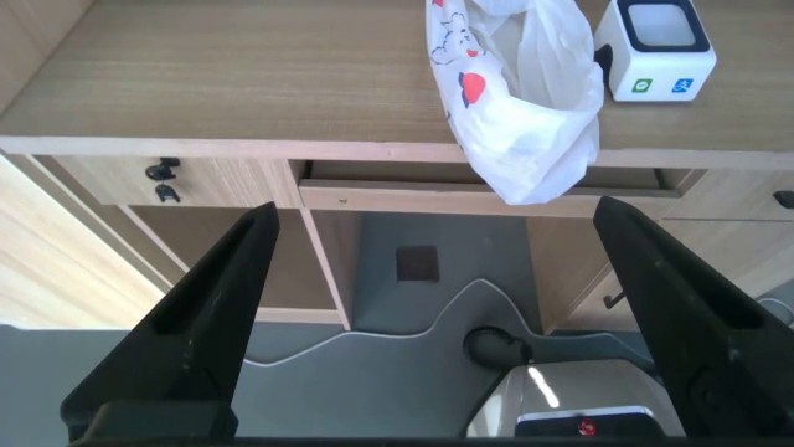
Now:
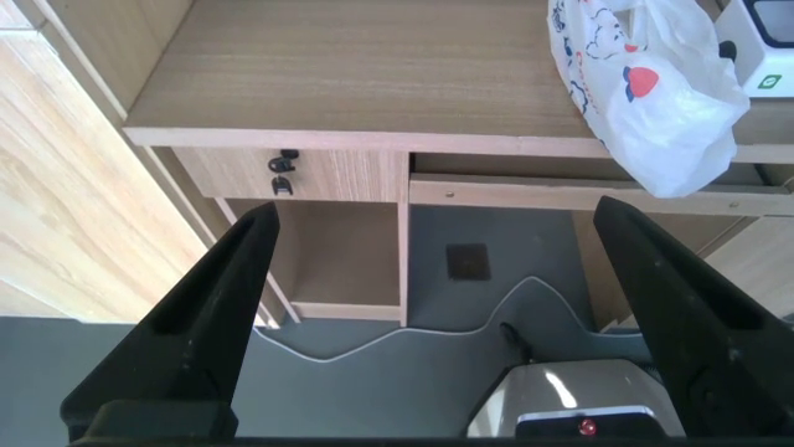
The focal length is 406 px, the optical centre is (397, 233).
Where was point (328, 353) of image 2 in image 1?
[270, 357]
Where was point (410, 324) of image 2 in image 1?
[354, 328]
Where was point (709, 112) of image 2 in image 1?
[539, 118]
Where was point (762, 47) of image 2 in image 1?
[630, 52]
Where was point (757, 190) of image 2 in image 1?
[649, 194]
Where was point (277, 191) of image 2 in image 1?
[164, 199]
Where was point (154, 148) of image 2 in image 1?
[36, 156]
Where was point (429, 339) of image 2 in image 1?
[373, 343]
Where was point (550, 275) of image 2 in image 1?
[499, 277]
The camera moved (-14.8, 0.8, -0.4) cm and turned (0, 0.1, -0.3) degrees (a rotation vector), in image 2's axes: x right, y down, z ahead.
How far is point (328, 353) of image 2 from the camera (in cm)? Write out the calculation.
Match in image 1: (270, 357)
Lens distortion: small
With the camera's turn undone = (270, 357) rotated by (0, -0.1, 0.3) degrees = (269, 356)
Parallax in x = 269 − 328 = -59 px
Pixels from centre = 269 − 397 = -128 px
Depth = (focal length × move right − pixels from centre × move ahead) / parallax = (406 × (-14.8) − (-128) × (-0.4)) / (-59) = (-6008.8 − 51.2) / (-59) = -6060 / (-59) = 102.7 cm
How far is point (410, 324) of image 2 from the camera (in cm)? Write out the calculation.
Match in image 1: (354, 328)
Lens distortion: small
With the camera's turn undone = (354, 328) rotated by (0, -0.1, 0.3) degrees = (353, 328)
Parallax in x = 353 − 410 = -57 px
Pixels from centre = 353 − 397 = -44 px
Depth = (focal length × move right − pixels from centre × move ahead) / parallax = (406 × (-14.8) − (-44) × (-0.4)) / (-57) = (-6008.8 − 17.6) / (-57) = -6026.4 / (-57) = 105.7 cm
